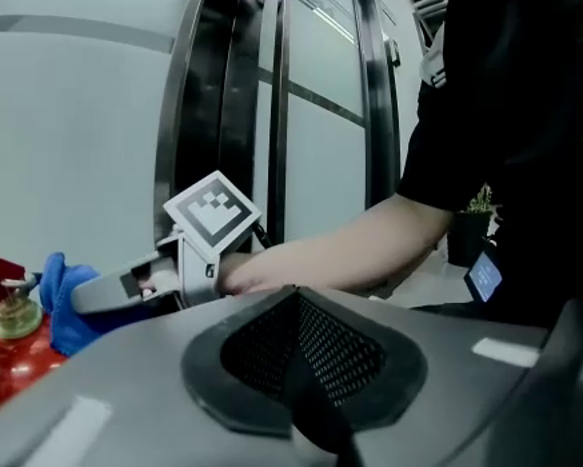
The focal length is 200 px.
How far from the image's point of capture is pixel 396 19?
0.91 meters

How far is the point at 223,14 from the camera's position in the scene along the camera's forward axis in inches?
13.00

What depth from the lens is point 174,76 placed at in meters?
0.28

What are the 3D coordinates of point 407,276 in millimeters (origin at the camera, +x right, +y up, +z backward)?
(759, -310, -1242)

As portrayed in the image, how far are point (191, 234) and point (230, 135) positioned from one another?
384 mm

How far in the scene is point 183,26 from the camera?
24.3 centimetres

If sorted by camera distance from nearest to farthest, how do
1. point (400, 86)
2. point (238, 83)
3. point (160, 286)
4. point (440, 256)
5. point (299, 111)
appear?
point (160, 286), point (238, 83), point (299, 111), point (400, 86), point (440, 256)

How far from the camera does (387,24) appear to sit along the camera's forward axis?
0.80 m

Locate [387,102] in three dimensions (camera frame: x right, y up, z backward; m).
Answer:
(0.508, 0.664, -0.835)

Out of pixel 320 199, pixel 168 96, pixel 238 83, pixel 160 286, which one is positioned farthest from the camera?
pixel 320 199

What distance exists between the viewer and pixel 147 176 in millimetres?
346

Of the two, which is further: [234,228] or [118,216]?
[118,216]

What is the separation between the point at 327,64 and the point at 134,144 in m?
0.75

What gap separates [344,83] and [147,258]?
0.95 meters

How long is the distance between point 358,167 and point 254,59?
2.016ft

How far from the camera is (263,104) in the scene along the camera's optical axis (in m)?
0.49

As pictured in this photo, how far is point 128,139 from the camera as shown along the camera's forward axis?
30.5cm

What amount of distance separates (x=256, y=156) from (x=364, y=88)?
0.76 meters

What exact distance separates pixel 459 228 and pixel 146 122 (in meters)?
2.00

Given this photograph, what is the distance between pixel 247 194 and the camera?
50.9cm

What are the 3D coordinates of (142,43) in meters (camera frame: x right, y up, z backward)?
(-0.337, 0.392, -0.253)

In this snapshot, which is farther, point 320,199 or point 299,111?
point 320,199
